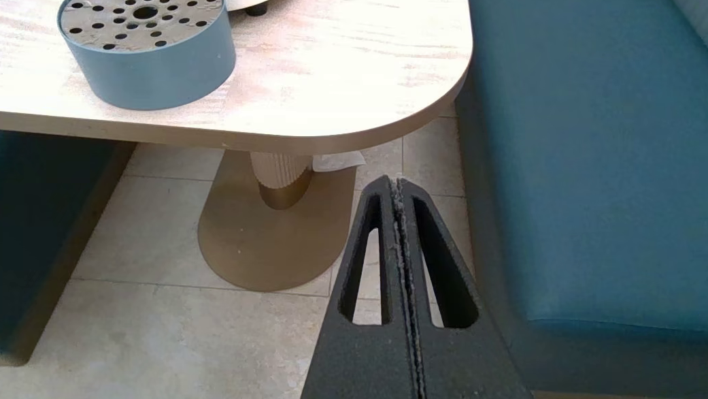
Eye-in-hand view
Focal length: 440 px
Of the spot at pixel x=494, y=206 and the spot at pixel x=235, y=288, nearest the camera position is the spot at pixel x=494, y=206.
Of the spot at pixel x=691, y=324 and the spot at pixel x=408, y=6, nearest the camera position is the spot at pixel x=408, y=6.
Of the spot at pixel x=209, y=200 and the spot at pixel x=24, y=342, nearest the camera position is the spot at pixel x=24, y=342.
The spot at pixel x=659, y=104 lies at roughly 81cm from the camera.
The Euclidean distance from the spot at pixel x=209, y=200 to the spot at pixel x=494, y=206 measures 75cm.
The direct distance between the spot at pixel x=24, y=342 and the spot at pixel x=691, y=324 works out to 118cm.
